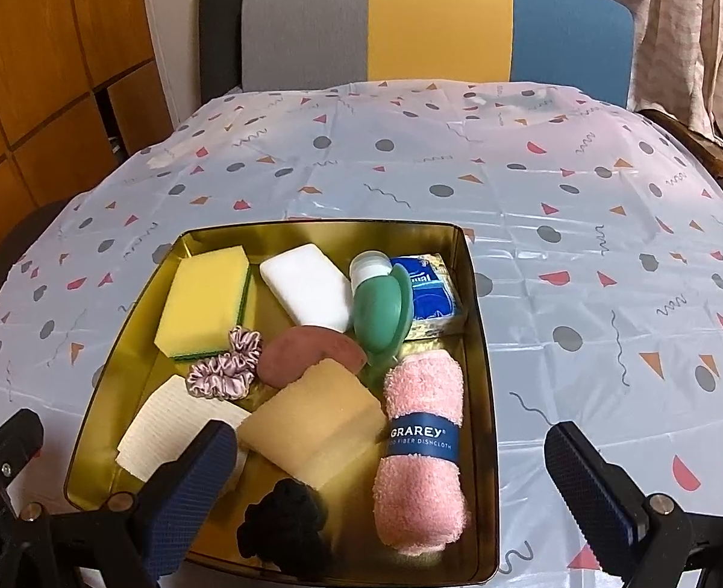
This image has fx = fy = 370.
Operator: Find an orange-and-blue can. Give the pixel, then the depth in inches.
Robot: I don't see an orange-and-blue can.
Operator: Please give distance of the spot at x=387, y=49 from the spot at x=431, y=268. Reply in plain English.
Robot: The real-world distance between the spot at x=387, y=49 and the spot at x=431, y=268 is approximately 32.5 in.
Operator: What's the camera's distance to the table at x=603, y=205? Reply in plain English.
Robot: The table at x=603, y=205 appears at a camera distance of 17.3 in.
